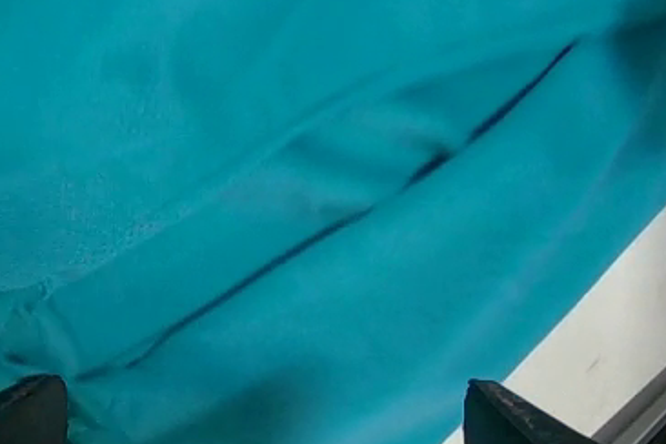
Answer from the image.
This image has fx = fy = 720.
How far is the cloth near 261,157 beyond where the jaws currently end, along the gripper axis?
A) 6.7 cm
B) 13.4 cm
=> A
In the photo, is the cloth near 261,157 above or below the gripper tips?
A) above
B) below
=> A
